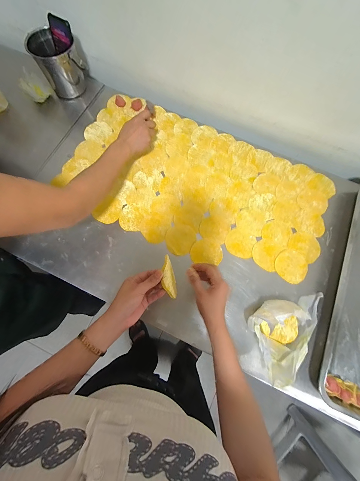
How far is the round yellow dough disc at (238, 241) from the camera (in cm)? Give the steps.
Edges: (226, 237), (252, 249)
Actual size ≈ 7.9 cm
Size in the image = √((252 − 226)² + (249 − 237)²) = 29 px
Focal length ≈ 220 px
Depth = focal length × actual size / size in the image = 220 × 7.9 / 29 = 59.9 cm
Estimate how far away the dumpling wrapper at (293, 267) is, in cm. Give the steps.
Edges: (291, 250), (291, 284)
Actual size ≈ 8.9 cm
Size in the image = 284 − 250 = 34 px
Depth = focal length × actual size / size in the image = 220 × 8.9 / 34 = 57.6 cm
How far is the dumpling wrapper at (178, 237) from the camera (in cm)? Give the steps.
Edges: (180, 223), (180, 255)
Actual size ≈ 8.7 cm
Size in the image = 255 − 223 = 32 px
Depth = focal length × actual size / size in the image = 220 × 8.7 / 32 = 59.8 cm
